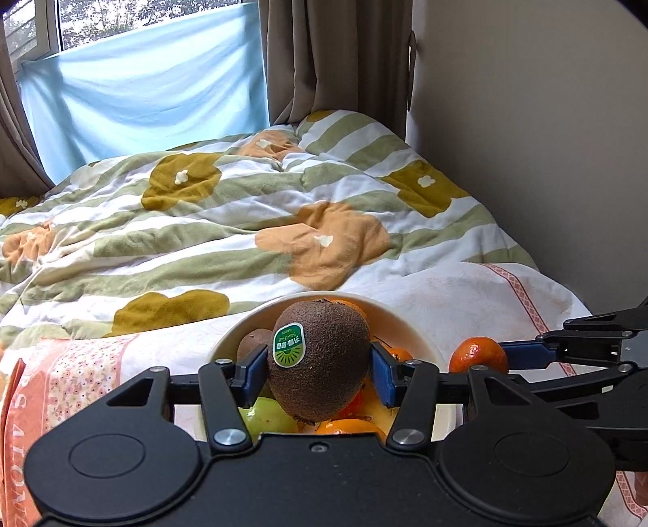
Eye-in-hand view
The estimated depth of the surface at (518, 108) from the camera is 26 inches.
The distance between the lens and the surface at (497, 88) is 27 inches.
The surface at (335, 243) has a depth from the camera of 25 inches.
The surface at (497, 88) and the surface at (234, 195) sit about 34 inches from each other.
